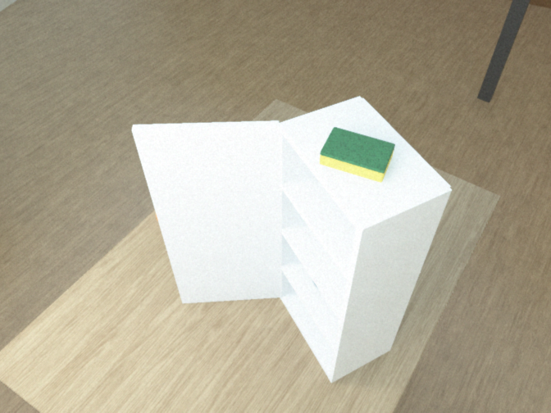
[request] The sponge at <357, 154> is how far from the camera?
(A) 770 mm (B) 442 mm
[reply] A
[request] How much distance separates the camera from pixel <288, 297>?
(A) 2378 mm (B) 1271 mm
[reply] B
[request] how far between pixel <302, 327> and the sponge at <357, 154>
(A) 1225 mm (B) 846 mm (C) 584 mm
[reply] C
